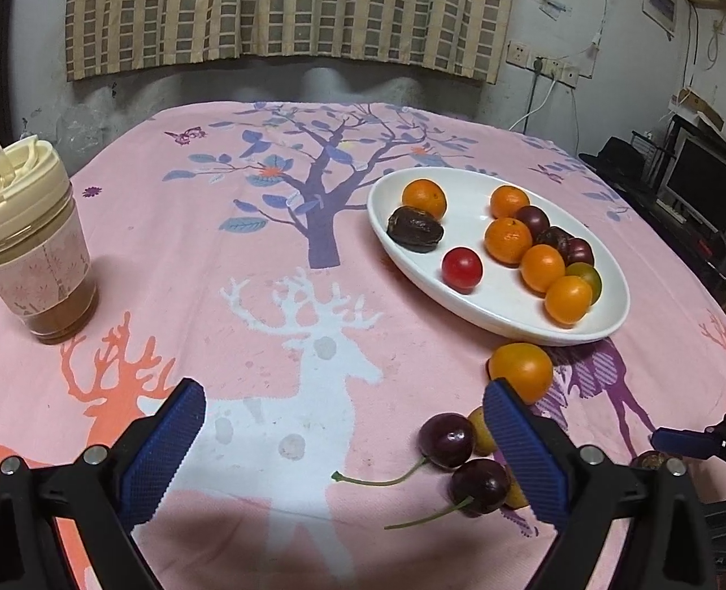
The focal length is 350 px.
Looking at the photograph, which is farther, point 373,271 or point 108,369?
point 373,271

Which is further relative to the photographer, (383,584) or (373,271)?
(373,271)

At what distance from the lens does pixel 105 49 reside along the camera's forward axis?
2.082 ft

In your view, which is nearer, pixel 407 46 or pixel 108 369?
pixel 108 369

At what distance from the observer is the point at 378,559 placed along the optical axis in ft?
0.396

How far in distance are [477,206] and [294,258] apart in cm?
21.6

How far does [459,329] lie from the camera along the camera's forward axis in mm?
230

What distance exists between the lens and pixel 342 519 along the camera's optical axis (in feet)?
0.438

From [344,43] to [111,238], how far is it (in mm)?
925

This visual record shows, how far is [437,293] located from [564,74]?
134.9cm

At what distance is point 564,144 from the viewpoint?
1.157 metres

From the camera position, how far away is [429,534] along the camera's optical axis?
0.131 m

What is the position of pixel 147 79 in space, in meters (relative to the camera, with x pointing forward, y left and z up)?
(0.820, 0.700, 0.710)

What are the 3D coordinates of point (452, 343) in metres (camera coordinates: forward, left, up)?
(0.222, -0.059, -0.032)

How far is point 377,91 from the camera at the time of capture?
3.259ft

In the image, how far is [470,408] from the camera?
0.188m

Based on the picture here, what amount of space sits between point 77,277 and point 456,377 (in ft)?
0.814

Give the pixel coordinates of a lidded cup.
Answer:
[29,248]
